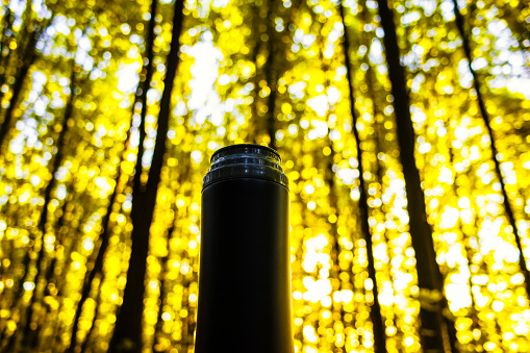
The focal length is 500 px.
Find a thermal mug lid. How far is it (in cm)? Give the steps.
Pixel: (246, 165)
Edge pixels: (211, 165), (280, 165)
Size in pixels = 280 − 211 = 69 px
Actual size ≈ 5.5 cm
Depth = focal length × actual size ÷ size in pixels = 500 × 5.5 ÷ 69 = 39.9 cm
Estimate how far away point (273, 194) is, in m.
0.395
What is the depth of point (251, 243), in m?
0.377
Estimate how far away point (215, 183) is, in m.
0.397
